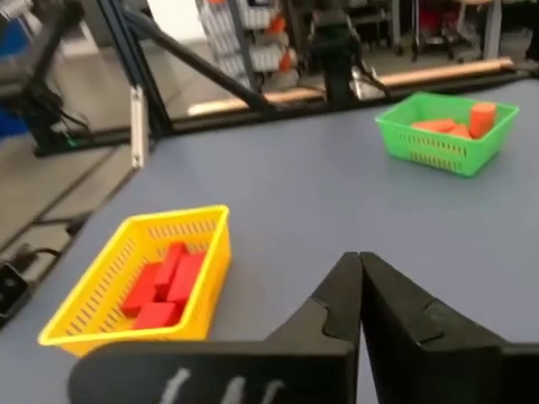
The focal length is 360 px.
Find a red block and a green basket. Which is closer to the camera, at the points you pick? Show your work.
Red block: pixel (143, 293), depth ≈ 33.6 cm
Green basket: pixel (447, 152), depth ≈ 43.5 cm
Comparison: 33.6 < 43.5
Answer: red block
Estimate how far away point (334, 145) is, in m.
0.566
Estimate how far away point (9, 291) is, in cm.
36.2
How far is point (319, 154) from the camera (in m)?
0.549
